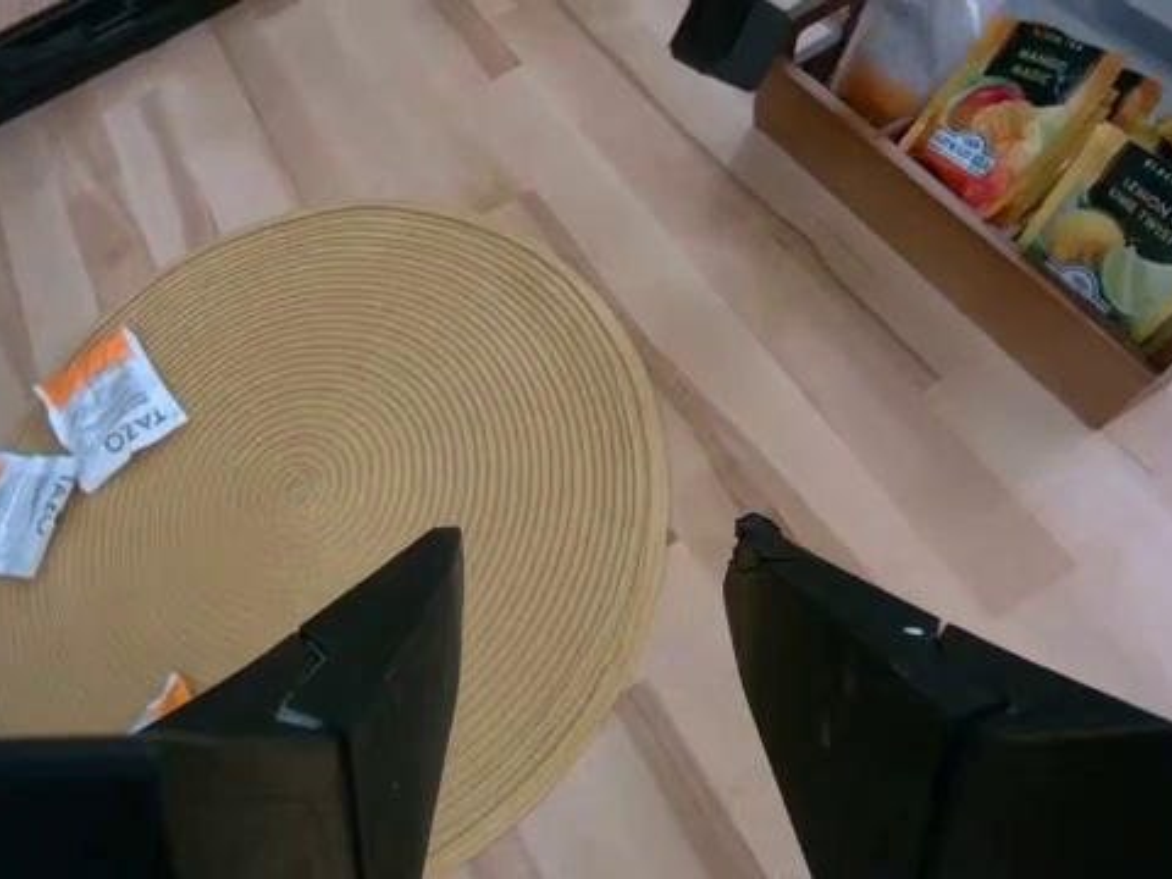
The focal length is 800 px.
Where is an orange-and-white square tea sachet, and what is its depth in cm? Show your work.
Pixel: (111, 404)
Opposite edges: (59, 440), (157, 375)
Size in pixels = sqrt((157 - 59)^2 + (440 - 375)^2) = 118 px
True size ≈ 6.3 cm
Distance = focal length * true size / size in pixels = 800 * 6.3 / 118 = 42.7 cm
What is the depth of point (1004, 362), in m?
0.365
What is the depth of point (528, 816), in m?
0.315
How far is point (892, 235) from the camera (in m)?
0.396
